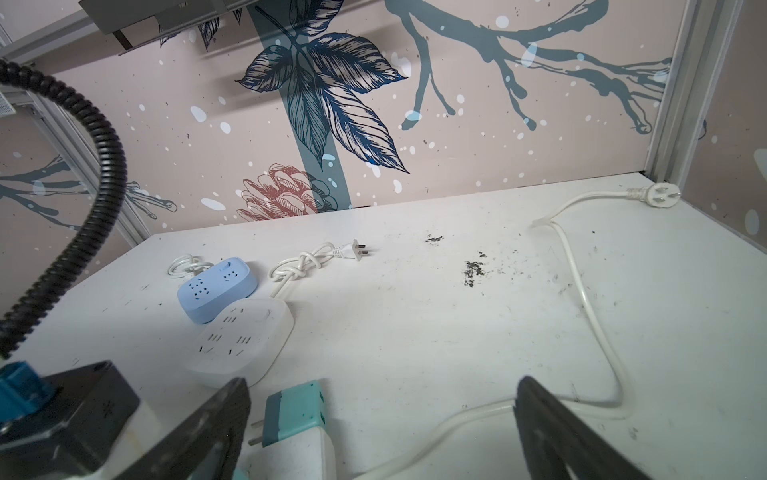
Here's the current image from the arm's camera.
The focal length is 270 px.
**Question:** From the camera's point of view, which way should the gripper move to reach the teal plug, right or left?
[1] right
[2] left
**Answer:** [2]

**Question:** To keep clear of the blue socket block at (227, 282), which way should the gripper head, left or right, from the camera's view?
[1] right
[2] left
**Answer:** [1]

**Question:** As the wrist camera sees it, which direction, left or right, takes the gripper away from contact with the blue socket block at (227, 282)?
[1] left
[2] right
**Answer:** [2]

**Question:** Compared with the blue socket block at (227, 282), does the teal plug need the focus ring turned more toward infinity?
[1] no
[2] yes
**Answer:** [1]

